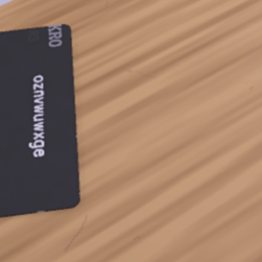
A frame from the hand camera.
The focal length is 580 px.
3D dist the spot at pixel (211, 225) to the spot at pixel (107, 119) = 2 inches.
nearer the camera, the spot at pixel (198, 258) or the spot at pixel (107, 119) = The spot at pixel (198, 258).
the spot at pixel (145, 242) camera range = 7 inches.
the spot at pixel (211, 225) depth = 7 inches.
